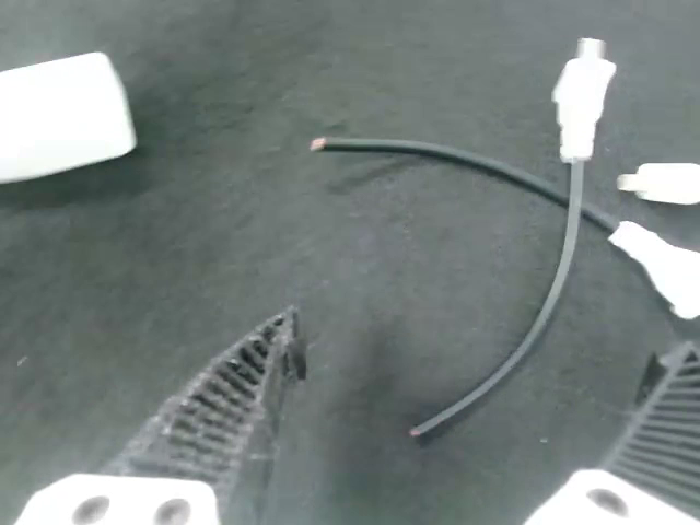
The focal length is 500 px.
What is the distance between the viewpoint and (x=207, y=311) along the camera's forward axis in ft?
0.555

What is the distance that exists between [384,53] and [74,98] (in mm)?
124

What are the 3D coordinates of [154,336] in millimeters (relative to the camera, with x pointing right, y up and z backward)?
(-62, -26, -164)

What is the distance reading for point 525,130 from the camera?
21.4 cm

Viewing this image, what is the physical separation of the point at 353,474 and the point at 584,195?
14.3 cm

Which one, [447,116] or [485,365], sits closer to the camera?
[485,365]

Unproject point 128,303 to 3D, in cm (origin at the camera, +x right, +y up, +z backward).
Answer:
(-7.2, -1.6, -16.6)

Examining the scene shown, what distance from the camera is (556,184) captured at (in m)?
0.207

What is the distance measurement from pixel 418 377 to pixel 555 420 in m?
0.050

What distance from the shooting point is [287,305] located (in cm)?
17.4

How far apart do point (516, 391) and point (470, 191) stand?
0.255 feet

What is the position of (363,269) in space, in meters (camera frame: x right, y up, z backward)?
(0.007, -0.005, -0.182)

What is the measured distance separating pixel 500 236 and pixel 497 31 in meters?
0.103

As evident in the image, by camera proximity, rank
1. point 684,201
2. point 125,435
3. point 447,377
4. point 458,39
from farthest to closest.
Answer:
point 458,39
point 684,201
point 447,377
point 125,435

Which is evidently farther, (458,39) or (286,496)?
(458,39)

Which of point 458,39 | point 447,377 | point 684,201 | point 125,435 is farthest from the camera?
point 458,39

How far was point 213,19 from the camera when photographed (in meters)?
0.211

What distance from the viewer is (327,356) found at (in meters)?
0.170

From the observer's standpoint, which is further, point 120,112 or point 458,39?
point 458,39

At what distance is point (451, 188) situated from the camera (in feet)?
0.653

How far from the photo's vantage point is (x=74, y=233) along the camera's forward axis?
0.563 ft

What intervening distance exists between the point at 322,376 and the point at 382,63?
0.442 ft

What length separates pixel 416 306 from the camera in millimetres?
181
